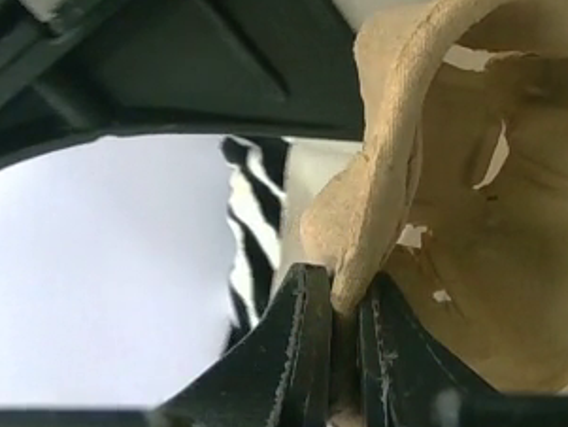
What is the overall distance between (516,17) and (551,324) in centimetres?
8.5

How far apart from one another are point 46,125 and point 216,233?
61.5 centimetres

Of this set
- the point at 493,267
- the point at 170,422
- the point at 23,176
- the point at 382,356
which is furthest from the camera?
the point at 23,176

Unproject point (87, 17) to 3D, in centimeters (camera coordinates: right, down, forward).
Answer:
(-3.9, -3.9, 15.2)

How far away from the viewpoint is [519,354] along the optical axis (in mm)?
171

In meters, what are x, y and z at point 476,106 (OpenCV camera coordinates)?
(0.046, -0.026, 0.174)

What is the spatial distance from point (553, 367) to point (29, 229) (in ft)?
2.057

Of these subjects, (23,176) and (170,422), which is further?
(23,176)

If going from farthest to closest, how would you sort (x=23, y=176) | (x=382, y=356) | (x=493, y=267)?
(x=23, y=176), (x=493, y=267), (x=382, y=356)

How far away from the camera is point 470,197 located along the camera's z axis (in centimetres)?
18.7

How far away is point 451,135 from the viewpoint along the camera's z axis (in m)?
0.174

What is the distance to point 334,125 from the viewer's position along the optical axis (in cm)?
19.5

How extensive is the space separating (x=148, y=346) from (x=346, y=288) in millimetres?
677

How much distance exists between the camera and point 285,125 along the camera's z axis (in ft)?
0.630

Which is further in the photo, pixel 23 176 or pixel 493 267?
pixel 23 176

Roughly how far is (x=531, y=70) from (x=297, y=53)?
0.057 m

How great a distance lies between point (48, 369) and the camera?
2.438 ft

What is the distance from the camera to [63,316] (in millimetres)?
743

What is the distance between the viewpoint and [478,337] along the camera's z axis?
0.553 feet

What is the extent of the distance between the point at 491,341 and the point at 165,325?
2.091 feet

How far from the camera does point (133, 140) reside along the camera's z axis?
0.747m

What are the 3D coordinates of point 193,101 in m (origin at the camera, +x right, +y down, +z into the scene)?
(-0.022, -0.027, 0.182)
